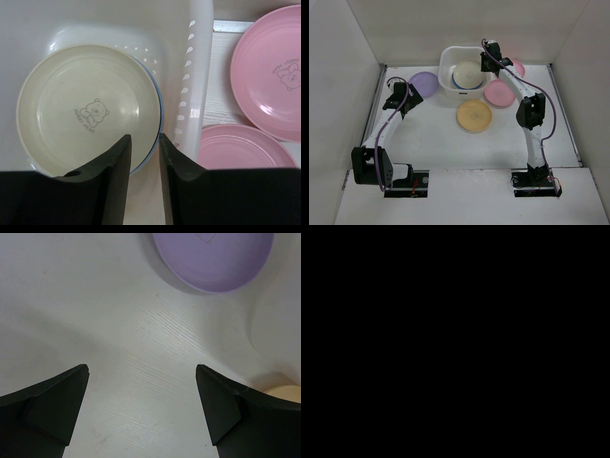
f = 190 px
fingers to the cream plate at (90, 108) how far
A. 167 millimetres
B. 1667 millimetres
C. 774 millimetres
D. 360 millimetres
A
